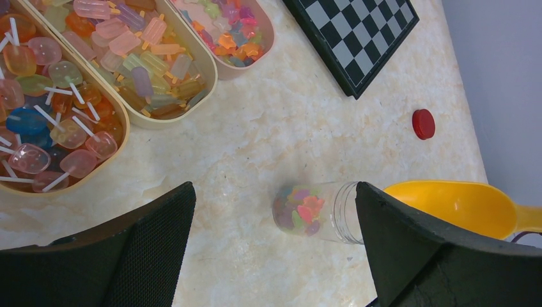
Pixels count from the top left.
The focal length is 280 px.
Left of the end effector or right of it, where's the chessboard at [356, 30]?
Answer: Right, that's it.
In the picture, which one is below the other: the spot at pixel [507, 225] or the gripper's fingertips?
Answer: In the picture, the spot at pixel [507, 225] is below the gripper's fingertips.
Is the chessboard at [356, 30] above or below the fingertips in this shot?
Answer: In the shot, the chessboard at [356, 30] is above the fingertips.
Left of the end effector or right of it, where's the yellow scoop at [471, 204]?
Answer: Right, that's it.
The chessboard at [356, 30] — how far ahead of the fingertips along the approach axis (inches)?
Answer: Looks like 14.9 inches.
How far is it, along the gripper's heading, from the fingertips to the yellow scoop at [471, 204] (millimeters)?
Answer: 44 millimeters more.
